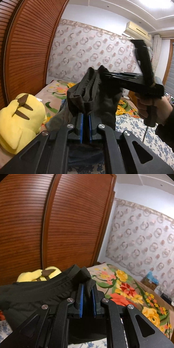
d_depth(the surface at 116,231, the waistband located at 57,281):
1631 millimetres.
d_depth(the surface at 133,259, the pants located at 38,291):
1503 millimetres.
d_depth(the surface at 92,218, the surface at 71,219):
159 millimetres.
